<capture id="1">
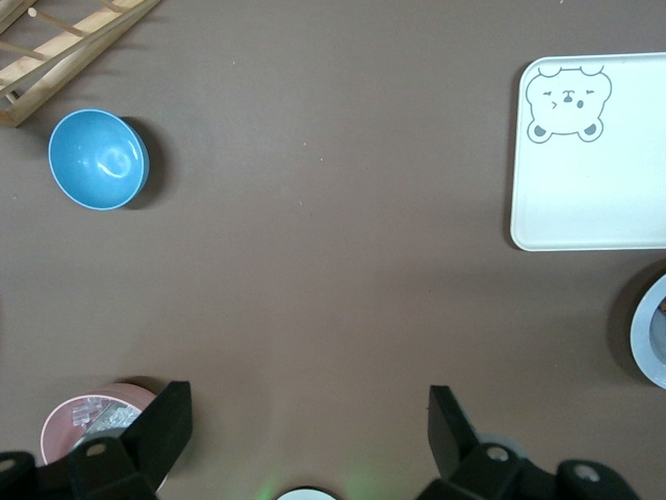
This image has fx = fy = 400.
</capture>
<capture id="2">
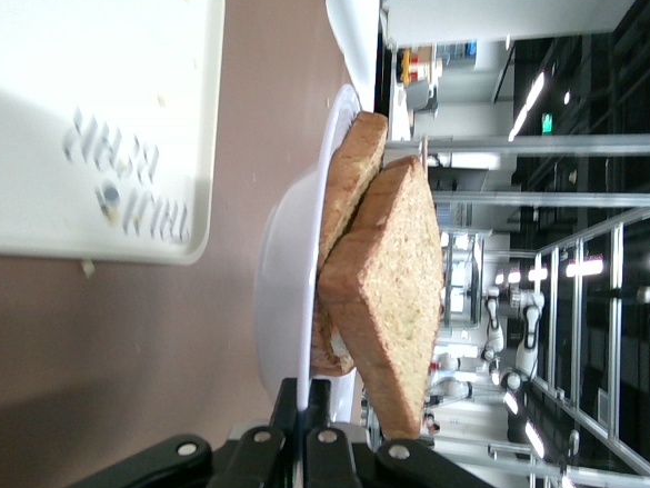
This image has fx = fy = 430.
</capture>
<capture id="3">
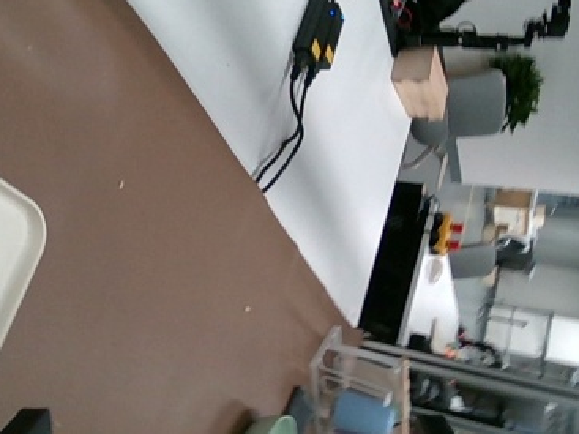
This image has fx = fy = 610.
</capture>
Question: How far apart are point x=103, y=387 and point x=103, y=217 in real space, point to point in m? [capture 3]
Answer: 0.179

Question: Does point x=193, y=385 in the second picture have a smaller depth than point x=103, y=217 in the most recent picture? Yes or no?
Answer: Yes

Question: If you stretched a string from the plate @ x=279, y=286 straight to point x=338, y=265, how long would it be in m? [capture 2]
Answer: 0.028

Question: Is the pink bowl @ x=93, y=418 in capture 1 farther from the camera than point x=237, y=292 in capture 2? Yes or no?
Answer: Yes

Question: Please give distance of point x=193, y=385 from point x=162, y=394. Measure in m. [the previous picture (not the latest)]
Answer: 0.046

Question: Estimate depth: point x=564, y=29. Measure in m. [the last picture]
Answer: 1.355

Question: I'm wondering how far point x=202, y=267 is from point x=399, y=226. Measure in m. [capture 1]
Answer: 0.310

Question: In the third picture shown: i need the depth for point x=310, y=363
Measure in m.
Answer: 1.201

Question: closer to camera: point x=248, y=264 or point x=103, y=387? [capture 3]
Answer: point x=103, y=387

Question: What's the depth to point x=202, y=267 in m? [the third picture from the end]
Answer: 0.630

